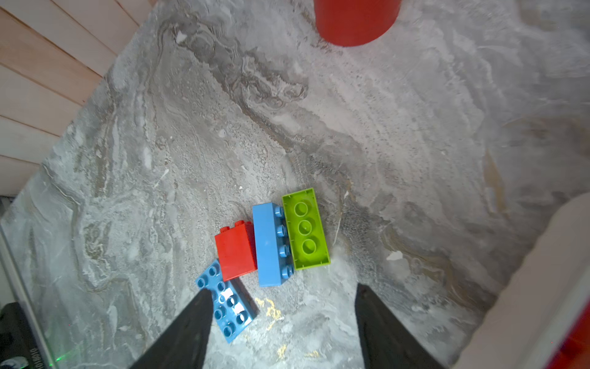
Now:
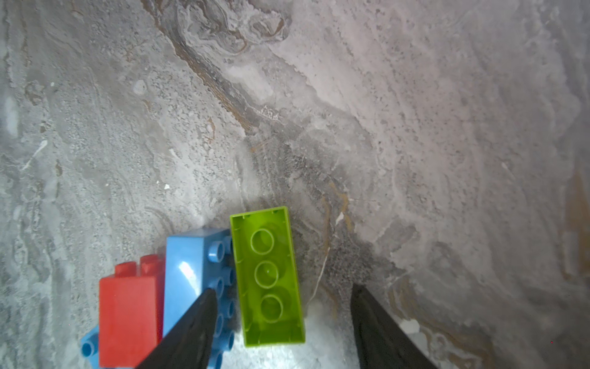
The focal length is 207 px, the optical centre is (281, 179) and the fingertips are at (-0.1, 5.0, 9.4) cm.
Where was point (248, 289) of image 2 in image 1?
[295, 237]
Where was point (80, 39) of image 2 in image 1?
[186, 111]
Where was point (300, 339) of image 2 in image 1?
[327, 261]
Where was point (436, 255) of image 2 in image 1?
[408, 210]
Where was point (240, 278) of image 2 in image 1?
[290, 230]
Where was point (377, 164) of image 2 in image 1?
[366, 160]
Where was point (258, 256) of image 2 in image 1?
[299, 218]
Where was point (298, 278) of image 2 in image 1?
[324, 232]
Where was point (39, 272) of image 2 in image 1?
[164, 246]
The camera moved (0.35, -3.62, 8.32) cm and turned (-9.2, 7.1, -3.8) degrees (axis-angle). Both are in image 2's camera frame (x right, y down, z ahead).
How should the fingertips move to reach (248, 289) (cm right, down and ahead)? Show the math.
Match in image 1: (295, 237)
Lens distortion: small
Without the rotation = (295, 237) rotated by (9.2, -7.1, 3.8) degrees = (267, 202)
Parallax in y = 202 - 289 = -87 px
Pixels from centre = 202 - 179 = 23 px
Depth = (focal length * move down - pixels from centre * move ahead) / parallax = (207 * (-3.62) - 23 * 8.32) / (-87) = (-749.34 - 191.36) / (-87) = -940.7 / (-87) = 10.8 cm
Right of the camera: about -1.7 cm
Down from the camera: about 5.4 cm
Offset = (right, down, depth) - fingertips = (-1.7, 5.4, 10.8) - (-0.1, 5.0, 9.4) = (-1.6, 0.4, 1.4) cm
Would the fingertips close on that exact spot? maybe
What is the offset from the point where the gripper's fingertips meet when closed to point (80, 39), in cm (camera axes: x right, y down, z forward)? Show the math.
Match in image 1: (186, 111)
Lens distortion: small
Without the rotation = (186, 111) rotated by (9.2, -7.1, 3.8) degrees = (151, 57)
Parallax in x = 151 - 80 = 71 px
Pixels from centre = 151 - 281 = -130 px
Depth = (focal length * move right - pixels from centre * move ahead) / parallax = (207 * 0.35 - (-130) * 8.32) / 71 = (72.45 - (-1081.6)) / 71 = 1154.05 / 71 = 16.3 cm
Right of the camera: about -15.9 cm
Down from the camera: about -10.5 cm
Offset = (right, down, depth) - fingertips = (-15.9, -10.5, 16.3) - (-0.1, 5.0, 9.4) = (-15.8, -15.5, 6.9) cm
Would the fingertips close on that exact spot? no
